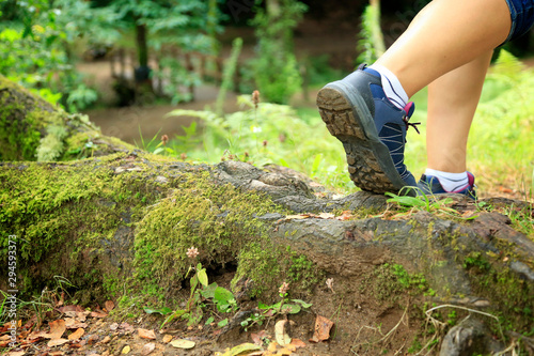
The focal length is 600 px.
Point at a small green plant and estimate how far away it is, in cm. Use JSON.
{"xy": [425, 203], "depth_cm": 99.7}
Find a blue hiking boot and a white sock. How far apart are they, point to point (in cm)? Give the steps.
Blue hiking boot: pixel (368, 130), depth ≈ 102.3 cm
White sock: pixel (392, 87), depth ≈ 105.0 cm
Offset across the image ≈ 9.1 cm
Depth offset = 105.0 - 102.3 = 2.7 cm
Total distance = sqrt(offset across the image^2 + depth offset^2) = sqrt(9.1^2 + 2.7^2) = 9.5 cm
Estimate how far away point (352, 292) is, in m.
0.977
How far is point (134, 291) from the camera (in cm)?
109.3
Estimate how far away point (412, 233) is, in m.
0.942
